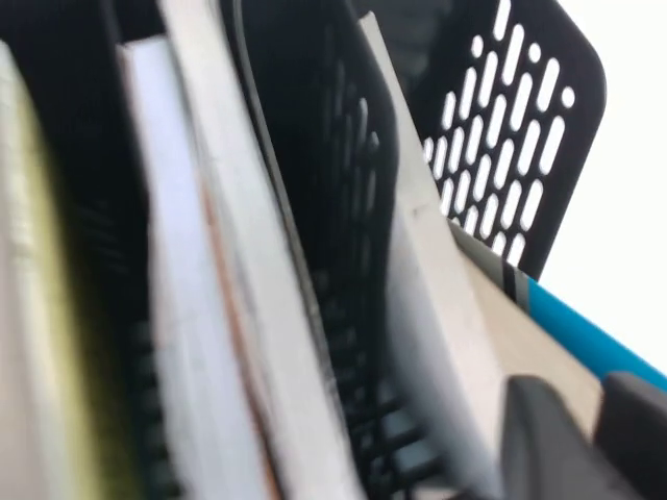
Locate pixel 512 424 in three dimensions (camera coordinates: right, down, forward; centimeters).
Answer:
(2.9, 2.6, 9.9)

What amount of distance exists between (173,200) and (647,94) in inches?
18.74

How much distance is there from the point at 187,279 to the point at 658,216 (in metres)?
0.494

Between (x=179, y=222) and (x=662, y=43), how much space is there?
0.493 metres

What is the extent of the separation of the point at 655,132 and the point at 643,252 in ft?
0.344

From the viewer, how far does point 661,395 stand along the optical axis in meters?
0.101

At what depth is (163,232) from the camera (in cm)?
21.5

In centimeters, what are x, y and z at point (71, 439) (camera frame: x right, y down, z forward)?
(-7.2, 5.1, 17.8)

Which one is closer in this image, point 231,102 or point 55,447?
point 55,447

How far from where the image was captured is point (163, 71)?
243mm

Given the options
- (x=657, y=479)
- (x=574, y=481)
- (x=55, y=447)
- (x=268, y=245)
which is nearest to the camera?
(x=574, y=481)

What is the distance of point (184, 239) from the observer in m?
0.215

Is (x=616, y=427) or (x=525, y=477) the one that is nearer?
(x=525, y=477)

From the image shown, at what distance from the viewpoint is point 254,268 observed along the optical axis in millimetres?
203

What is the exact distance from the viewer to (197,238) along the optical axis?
0.216 meters

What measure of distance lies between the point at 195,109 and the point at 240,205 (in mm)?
42

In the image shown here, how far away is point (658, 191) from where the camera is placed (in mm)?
563

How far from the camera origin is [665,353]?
20.51 inches

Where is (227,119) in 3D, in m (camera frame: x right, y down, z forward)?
(-0.037, -0.051, 0.230)

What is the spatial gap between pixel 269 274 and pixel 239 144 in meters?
0.053

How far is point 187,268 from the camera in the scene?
210 mm

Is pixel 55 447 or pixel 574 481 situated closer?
pixel 574 481

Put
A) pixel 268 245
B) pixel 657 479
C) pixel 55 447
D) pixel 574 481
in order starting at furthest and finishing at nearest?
pixel 268 245 > pixel 55 447 > pixel 657 479 > pixel 574 481
